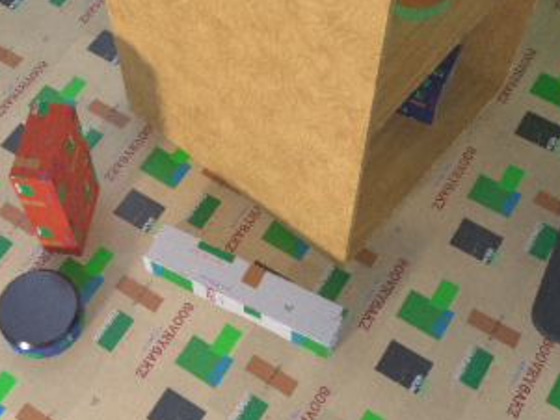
Give an estimate of the distance between the box at pixel (246, 290) and the surface at (146, 123).

Approximately 0.251 m.

Depth reading at the can at pixel (40, 313)?

Depth: 0.920 m.

How far do you reckon the can at pixel (40, 313) is from the surface at (201, 279)?

Straight line: 0.163 m.

If you stretched a string from the surface at (160, 123) straight to the surface at (233, 287), how long would it be?

I'd say 0.217 m.

Next, the distance between the surface at (82, 47) and the surface at (493, 19).

I'd say 0.477 m.

Give the depth of the box at pixel (246, 290) relative to the camera.

Around 0.934 m.

